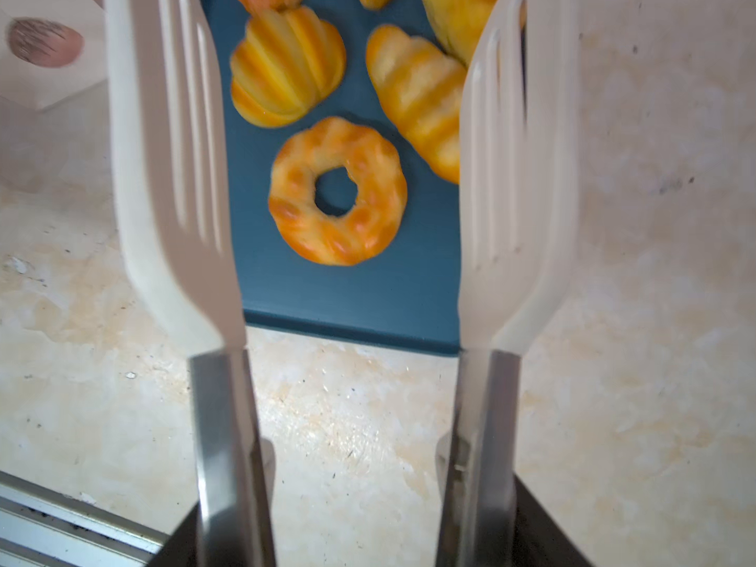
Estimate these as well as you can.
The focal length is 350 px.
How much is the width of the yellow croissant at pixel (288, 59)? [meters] 0.084m or so.
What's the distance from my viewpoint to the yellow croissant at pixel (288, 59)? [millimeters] That's 241mm.
